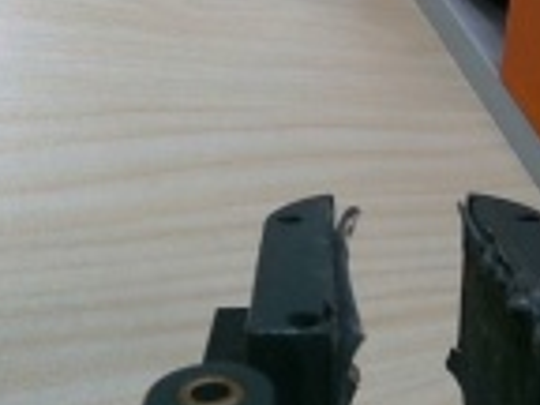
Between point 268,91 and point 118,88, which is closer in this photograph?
point 118,88

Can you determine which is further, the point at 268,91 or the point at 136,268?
the point at 268,91

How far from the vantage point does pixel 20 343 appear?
0.592 feet

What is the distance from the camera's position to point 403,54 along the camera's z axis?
0.313 metres

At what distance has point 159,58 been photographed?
262mm

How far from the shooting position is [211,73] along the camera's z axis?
0.872 ft

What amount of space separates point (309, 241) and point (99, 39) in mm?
183

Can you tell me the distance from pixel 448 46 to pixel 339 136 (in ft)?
0.297

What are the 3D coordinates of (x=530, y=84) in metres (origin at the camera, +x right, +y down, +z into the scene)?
(0.094, -0.042, 0.285)

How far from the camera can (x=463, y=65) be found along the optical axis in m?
0.319

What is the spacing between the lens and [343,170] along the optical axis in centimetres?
25.3

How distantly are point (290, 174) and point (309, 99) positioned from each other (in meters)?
0.039

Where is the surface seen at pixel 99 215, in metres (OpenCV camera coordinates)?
(-0.043, 0.003, 0.211)

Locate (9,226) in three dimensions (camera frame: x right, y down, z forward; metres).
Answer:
(-0.062, 0.006, 0.200)

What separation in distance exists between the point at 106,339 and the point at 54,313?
0.52 inches

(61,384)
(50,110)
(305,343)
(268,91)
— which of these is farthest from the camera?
(268,91)

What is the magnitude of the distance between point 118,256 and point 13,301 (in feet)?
0.091

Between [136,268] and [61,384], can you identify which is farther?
[136,268]

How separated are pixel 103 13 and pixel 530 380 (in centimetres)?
22.2

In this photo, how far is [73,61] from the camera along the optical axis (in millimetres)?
248

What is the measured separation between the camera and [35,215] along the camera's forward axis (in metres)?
0.205

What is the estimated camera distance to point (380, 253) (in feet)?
0.767

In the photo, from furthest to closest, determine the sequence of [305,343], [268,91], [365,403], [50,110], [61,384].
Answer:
[268,91], [50,110], [365,403], [61,384], [305,343]
